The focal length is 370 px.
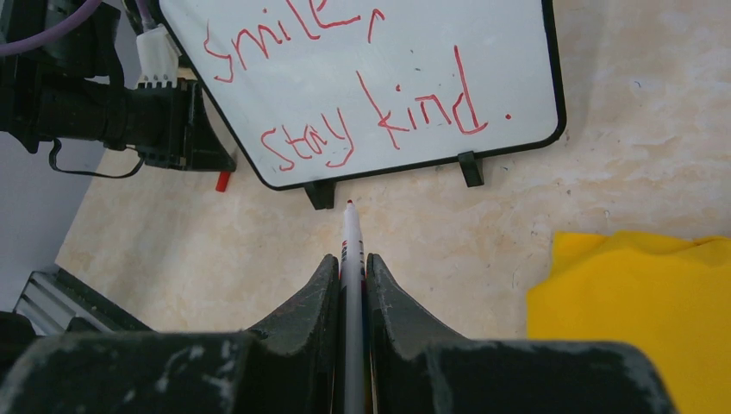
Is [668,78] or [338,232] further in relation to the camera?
[338,232]

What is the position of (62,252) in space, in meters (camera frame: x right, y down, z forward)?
(-0.536, 0.076, 0.650)

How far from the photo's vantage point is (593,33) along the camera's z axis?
31.3cm

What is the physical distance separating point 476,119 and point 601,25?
0.494ft

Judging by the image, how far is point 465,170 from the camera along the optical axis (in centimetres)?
30.1

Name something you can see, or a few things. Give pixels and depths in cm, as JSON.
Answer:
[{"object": "yellow cloth", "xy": [638, 303], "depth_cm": 19.1}, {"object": "words", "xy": [415, 112], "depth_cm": 29.3}, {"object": "white marker", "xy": [350, 246], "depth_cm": 15.3}]

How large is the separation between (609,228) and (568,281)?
8.7 cm

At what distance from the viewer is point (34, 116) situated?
0.305 m

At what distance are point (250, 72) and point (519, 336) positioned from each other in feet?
1.011

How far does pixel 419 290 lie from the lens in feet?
1.049

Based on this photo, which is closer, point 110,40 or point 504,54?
point 504,54

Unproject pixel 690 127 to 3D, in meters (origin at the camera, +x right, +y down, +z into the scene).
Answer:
(0.229, -0.058, 0.260)

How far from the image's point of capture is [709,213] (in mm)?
241

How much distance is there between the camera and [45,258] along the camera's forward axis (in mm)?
677

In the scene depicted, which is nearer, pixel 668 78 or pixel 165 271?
pixel 668 78

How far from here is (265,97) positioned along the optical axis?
0.338 meters

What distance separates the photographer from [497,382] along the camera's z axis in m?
0.032

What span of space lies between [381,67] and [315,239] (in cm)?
18.8
